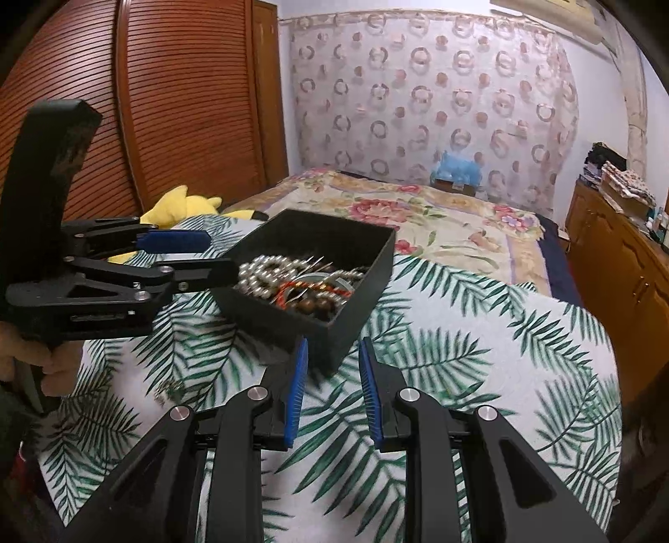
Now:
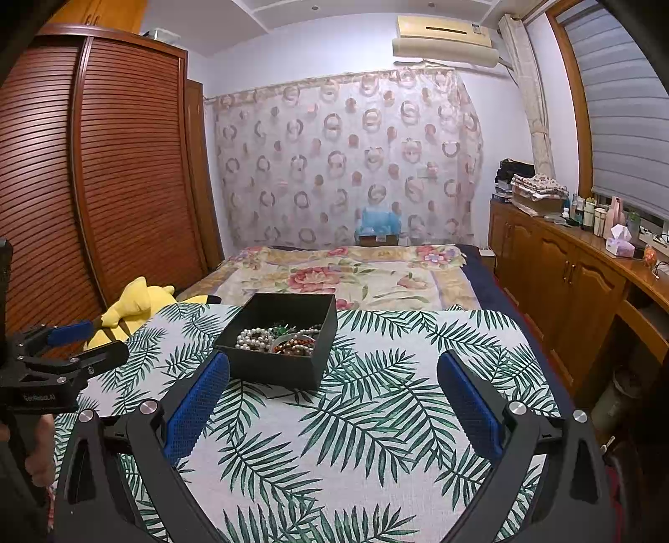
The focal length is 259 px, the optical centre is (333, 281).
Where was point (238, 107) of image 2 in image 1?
[316, 29]
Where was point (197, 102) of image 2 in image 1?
[271, 22]
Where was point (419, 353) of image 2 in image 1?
[495, 350]
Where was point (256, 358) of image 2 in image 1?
[249, 307]
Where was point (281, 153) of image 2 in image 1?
[361, 79]
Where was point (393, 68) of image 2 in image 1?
[490, 15]
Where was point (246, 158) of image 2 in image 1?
[323, 79]
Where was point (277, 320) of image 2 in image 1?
[310, 248]
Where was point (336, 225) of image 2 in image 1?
[412, 162]
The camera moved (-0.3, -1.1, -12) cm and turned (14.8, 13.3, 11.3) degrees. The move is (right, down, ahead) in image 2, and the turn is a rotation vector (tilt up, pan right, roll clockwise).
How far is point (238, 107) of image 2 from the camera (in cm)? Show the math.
Same point in image 1: (316, 29)
Lens distortion: too large to triangulate
Estimated depth ≈ 182.8 cm
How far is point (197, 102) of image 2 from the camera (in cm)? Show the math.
Same point in image 1: (271, 22)
Lens distortion: too large to triangulate
Estimated depth ≈ 172.3 cm
